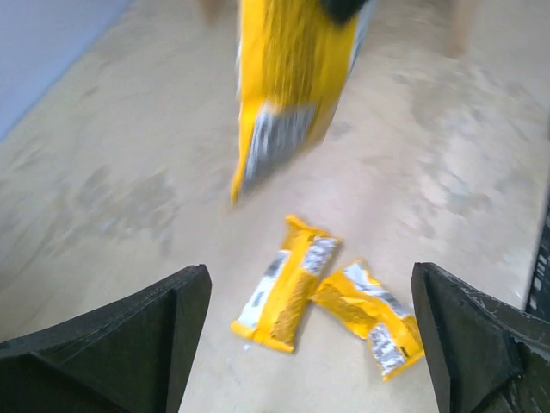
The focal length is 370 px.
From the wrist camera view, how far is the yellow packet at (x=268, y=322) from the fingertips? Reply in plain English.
22.2 centimeters.

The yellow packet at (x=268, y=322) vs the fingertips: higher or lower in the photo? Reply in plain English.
In the photo, the yellow packet at (x=268, y=322) appears lower than the fingertips.

